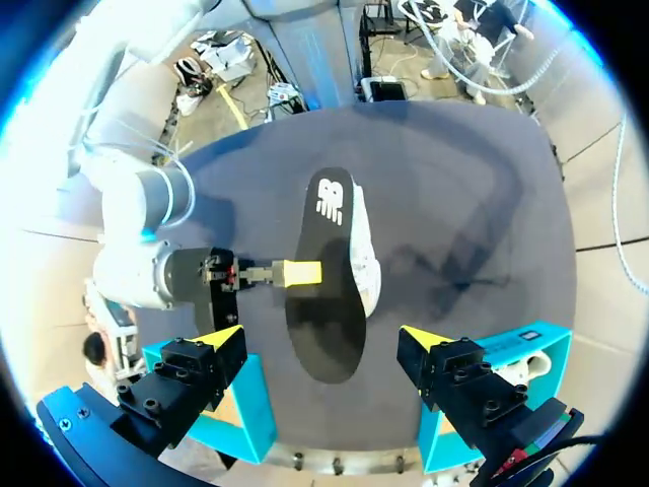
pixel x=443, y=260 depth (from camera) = 16.4 inches
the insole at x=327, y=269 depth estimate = 9.1 inches
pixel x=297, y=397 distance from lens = 17.8 inches
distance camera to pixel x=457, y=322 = 15.5 inches
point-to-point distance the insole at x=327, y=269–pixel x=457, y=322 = 14.5 inches
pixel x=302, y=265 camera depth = 8.7 inches
